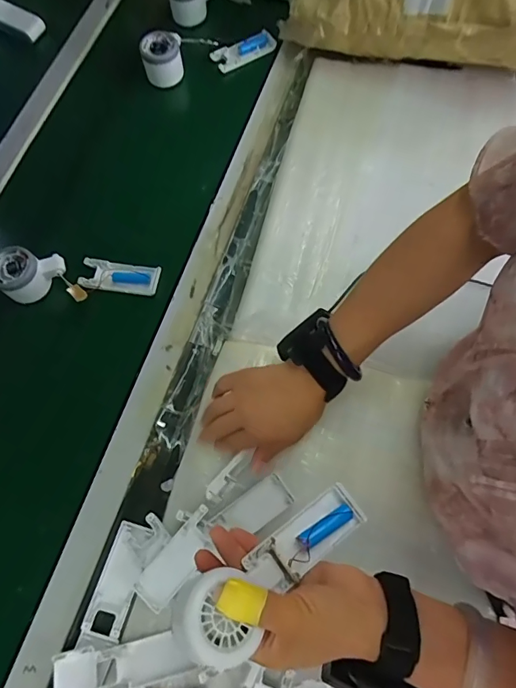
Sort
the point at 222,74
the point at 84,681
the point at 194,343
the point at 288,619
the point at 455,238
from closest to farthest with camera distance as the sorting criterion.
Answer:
the point at 288,619
the point at 455,238
the point at 84,681
the point at 194,343
the point at 222,74

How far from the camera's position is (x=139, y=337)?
23.44 inches

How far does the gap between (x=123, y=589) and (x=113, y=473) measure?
119 mm

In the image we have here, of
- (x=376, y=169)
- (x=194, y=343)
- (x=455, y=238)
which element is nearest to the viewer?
(x=455, y=238)

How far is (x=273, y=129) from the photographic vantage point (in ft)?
2.113

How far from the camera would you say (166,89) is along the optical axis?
693mm

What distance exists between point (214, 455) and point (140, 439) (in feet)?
0.316

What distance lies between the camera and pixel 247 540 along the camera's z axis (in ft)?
1.166

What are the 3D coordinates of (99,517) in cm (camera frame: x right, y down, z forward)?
(-17.8, 19.5, 49.1)

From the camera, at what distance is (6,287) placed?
53.6 cm

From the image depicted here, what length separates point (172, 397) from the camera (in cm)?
52.7

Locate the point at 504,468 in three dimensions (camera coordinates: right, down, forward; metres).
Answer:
(0.164, 0.083, 0.292)

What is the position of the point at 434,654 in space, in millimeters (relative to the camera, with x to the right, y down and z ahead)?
(122, 216, 304)

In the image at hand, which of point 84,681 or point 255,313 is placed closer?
point 84,681

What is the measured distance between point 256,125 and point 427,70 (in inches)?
11.11

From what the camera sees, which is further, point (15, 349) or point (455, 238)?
point (15, 349)

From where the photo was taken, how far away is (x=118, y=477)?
0.502 metres

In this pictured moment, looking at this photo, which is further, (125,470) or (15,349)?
(15,349)

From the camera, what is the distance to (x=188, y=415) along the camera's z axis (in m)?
0.520

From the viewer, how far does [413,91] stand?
2.323ft

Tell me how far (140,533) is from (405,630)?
282 millimetres

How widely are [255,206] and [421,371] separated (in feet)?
1.027

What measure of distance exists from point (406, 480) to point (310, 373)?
17.2 cm
